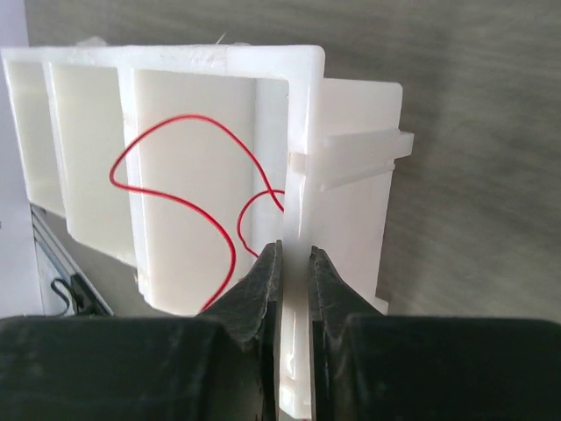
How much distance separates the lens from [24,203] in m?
0.719

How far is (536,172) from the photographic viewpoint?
0.141 meters

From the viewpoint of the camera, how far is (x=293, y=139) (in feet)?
0.398

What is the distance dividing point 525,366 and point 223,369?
32mm

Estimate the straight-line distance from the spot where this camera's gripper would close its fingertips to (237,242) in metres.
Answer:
0.116

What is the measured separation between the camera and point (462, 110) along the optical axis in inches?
6.15

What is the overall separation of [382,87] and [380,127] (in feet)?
0.055

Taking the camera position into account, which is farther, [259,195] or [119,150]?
[119,150]

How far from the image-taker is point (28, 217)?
734 millimetres

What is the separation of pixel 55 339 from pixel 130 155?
7.04 inches

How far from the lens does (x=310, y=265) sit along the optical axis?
0.127 m

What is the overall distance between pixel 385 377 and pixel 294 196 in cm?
9.6

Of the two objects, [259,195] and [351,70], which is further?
[259,195]

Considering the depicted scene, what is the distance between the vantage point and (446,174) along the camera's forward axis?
0.546 feet

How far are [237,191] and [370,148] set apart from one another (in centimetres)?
11.5

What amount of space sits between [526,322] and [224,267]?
0.235 meters

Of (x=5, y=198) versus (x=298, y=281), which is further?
(x=5, y=198)

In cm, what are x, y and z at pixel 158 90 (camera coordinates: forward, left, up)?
(19.2, 6.0, 5.9)

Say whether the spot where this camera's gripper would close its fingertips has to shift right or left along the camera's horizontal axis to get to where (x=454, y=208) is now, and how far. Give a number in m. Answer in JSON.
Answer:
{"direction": "right", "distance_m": 0.072}

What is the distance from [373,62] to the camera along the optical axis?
7.13 inches

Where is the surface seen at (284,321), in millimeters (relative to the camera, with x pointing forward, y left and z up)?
(140, -2, -41)

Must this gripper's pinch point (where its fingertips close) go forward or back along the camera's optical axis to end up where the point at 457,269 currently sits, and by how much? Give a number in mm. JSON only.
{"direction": "forward", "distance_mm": 22}

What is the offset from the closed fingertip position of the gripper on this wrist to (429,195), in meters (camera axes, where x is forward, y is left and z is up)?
(0.024, -0.063, 0.025)

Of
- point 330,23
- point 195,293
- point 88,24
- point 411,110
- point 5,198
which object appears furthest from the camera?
point 5,198

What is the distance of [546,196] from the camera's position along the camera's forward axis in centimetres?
14.0

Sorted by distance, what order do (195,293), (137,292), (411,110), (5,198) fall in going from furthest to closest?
(5,198) → (137,292) → (195,293) → (411,110)

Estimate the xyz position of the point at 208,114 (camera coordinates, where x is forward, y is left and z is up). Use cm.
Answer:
(21.7, 4.0, 5.4)
